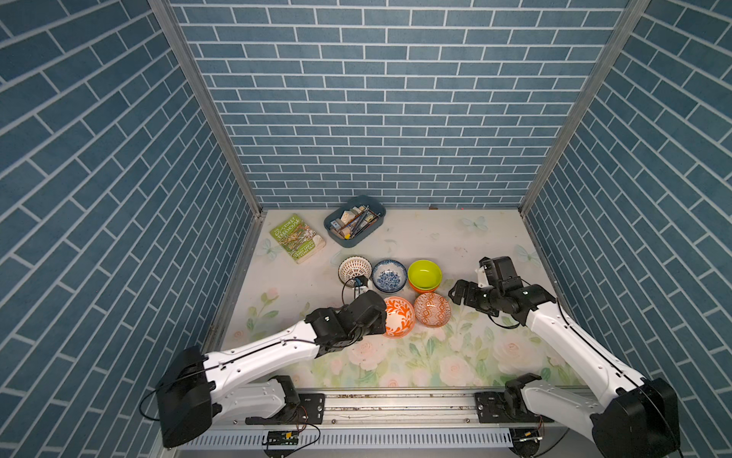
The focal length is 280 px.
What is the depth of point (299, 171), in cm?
111.2
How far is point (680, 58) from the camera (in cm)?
62.5
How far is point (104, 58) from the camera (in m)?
0.569
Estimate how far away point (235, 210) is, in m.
1.113
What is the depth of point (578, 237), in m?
0.937
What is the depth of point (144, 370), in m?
0.667
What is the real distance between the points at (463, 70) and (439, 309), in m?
0.739
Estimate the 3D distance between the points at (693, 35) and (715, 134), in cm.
23.2
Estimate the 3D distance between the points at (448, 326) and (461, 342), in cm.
5.7
